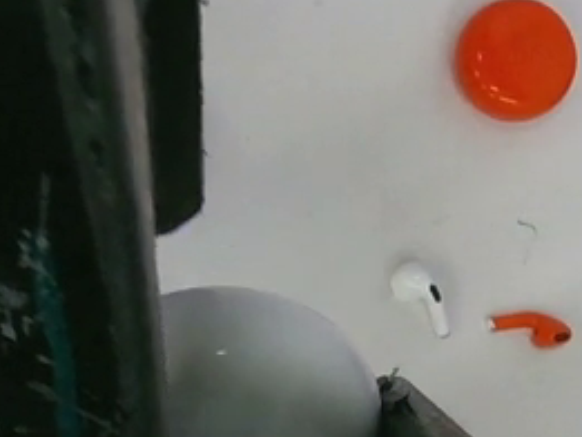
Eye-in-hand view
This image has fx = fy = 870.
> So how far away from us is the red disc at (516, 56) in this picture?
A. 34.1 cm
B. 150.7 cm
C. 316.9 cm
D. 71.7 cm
A. 34.1 cm
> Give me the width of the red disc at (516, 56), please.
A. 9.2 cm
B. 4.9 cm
B. 4.9 cm
